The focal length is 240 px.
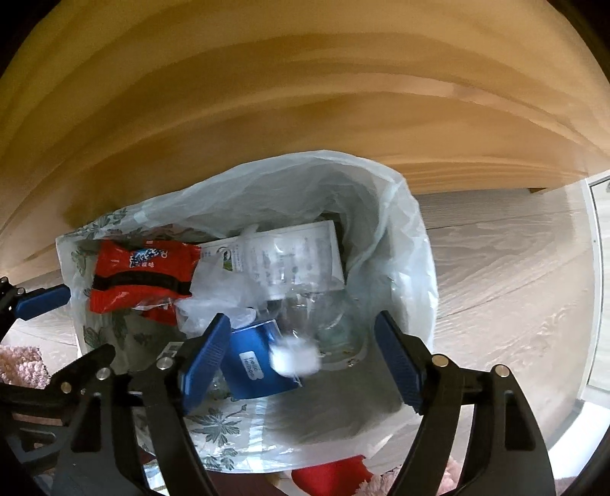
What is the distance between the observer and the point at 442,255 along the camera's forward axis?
1.050ft

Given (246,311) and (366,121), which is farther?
(246,311)

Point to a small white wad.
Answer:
[296, 357]

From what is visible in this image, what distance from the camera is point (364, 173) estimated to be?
0.12 m

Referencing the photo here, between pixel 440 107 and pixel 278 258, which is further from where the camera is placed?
pixel 278 258

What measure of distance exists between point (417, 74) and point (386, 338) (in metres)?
0.12

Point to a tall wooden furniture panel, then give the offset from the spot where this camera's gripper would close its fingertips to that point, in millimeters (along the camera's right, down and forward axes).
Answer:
(305, 95), offset (0, -94, -57)

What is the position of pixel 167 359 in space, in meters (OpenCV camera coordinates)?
(-0.053, 0.041, 0.074)

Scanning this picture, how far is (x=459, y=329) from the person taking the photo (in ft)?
1.02

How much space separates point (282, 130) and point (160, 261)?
0.520ft

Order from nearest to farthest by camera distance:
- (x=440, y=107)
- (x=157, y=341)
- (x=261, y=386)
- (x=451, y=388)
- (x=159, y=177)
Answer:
(x=451, y=388)
(x=440, y=107)
(x=159, y=177)
(x=261, y=386)
(x=157, y=341)

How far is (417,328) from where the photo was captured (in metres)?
0.12

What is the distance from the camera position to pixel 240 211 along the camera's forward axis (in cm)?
16.9

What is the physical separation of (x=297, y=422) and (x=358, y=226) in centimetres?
16.6

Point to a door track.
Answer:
[595, 267]

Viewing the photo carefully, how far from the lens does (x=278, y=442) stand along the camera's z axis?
0.14 metres

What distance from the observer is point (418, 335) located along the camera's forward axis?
12.2cm

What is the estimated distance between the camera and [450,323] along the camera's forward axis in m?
0.31

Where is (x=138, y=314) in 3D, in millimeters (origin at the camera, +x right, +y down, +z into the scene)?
(-184, 68, 210)

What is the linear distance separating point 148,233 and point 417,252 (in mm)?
192
